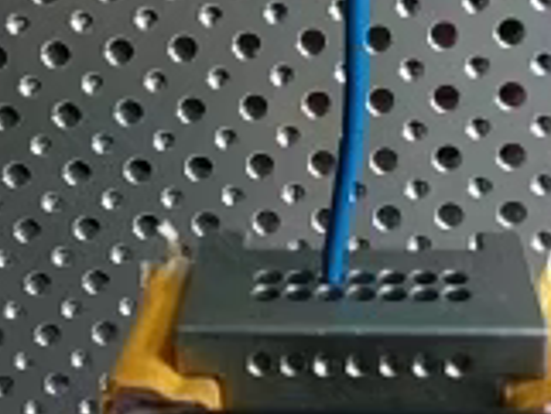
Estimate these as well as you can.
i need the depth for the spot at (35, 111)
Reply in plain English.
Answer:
Looking through the camera, the spot at (35, 111) is about 333 mm away.
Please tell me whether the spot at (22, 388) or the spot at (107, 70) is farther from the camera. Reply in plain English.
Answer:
Depth comparison of the spot at (22, 388) and the spot at (107, 70): the farther is the spot at (22, 388).
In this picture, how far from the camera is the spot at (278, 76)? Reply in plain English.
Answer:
The distance between the camera and the spot at (278, 76) comes out to 321 mm.
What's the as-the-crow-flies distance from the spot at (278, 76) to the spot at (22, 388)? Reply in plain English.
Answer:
Going straight from the spot at (278, 76) to the spot at (22, 388) covers 150 mm.
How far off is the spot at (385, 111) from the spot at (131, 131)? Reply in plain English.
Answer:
Measured point to point, the spot at (131, 131) and the spot at (385, 111) are 81 mm apart.
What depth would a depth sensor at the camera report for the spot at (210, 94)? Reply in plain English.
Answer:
From the look of it, the spot at (210, 94) is 323 mm from the camera.
